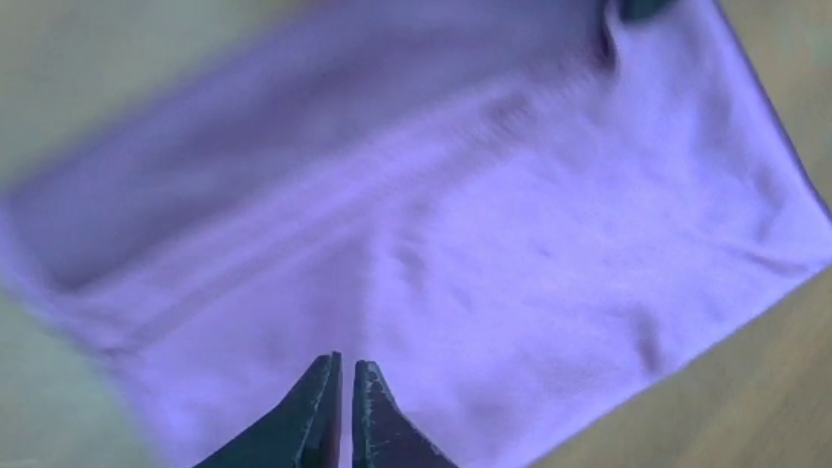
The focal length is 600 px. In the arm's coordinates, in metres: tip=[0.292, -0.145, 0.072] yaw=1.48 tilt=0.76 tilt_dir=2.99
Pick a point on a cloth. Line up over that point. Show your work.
Cloth: pixel (473, 183)
Where the gripper would land: (344, 330)
Offset right in the picture ≈ 0.044 m
Offset up in the picture ≈ 0.050 m
Picture right, in the arm's axes = (cos(yaw), sin(yaw)) = (cos(1.48), sin(1.48)) = (0.091, 0.996)
Picture up, in the arm's axes = (-sin(yaw), cos(yaw)) = (-0.996, 0.091)
Move = offset right · picture right + offset up · picture up = 0.044 · (0.091, 0.996) + 0.050 · (-0.996, 0.091) = (-0.046, 0.048) m
New position = tip + move = (0.292, -0.145) + (-0.046, 0.048) = (0.246, -0.097) m
Length of the move = √((-0.046)² + 0.048²) = 0.066 m
Lined up to begin with (within 0.02 m)? 0.066 ≥ 0.02, so no
